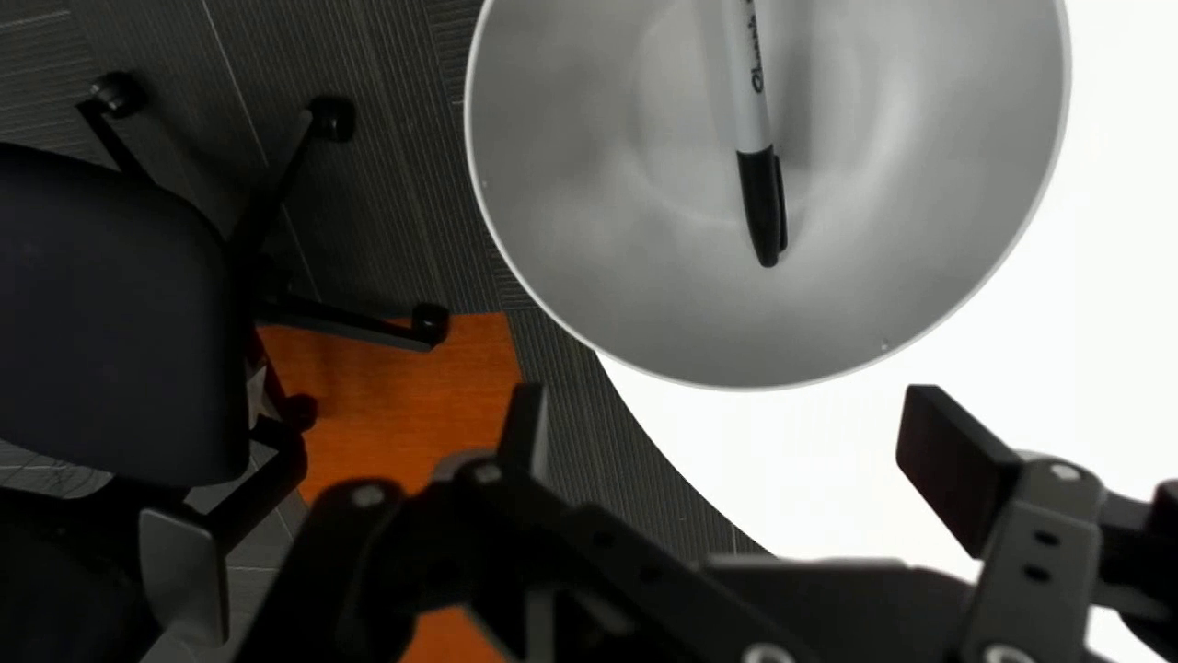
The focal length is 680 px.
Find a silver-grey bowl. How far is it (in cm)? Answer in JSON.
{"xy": [571, 184], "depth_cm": 25.3}
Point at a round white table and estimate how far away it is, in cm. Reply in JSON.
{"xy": [783, 471], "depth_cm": 33.9}
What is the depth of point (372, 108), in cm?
103.6
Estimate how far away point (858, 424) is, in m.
0.318
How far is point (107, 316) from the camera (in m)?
0.767
